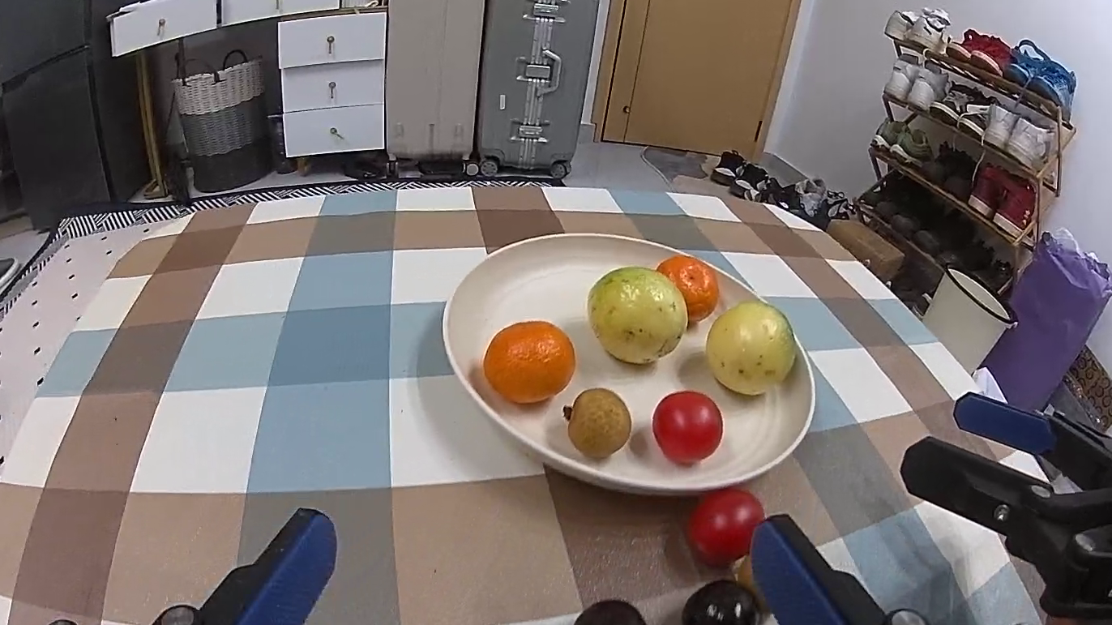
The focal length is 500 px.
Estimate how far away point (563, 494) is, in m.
0.237
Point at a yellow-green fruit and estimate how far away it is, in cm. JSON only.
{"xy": [751, 339], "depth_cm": 26.8}
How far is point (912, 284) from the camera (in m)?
1.480
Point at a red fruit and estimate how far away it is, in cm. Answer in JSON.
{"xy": [688, 419], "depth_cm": 23.8}
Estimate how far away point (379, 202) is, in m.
0.450
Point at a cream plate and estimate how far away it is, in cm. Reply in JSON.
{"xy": [545, 276], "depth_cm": 35.6}
